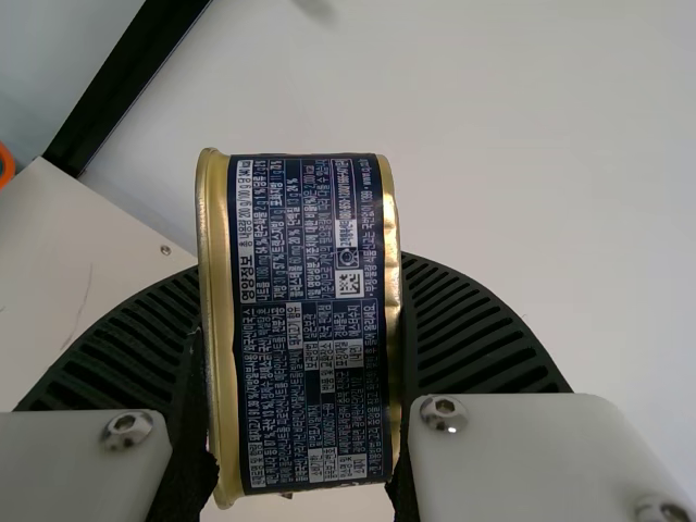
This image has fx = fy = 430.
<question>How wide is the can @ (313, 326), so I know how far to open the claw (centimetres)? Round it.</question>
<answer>5</answer>
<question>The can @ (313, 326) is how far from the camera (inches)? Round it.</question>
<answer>4</answer>
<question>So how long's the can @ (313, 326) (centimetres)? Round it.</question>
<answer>8</answer>
